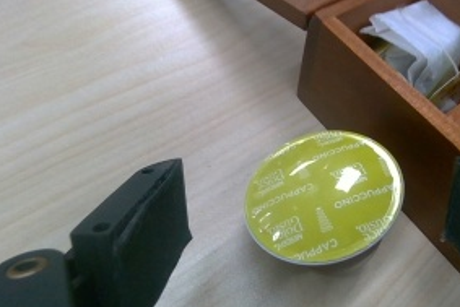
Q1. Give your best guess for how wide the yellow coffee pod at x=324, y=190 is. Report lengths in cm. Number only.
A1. 5.0

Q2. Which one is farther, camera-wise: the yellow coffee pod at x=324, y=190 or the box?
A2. box

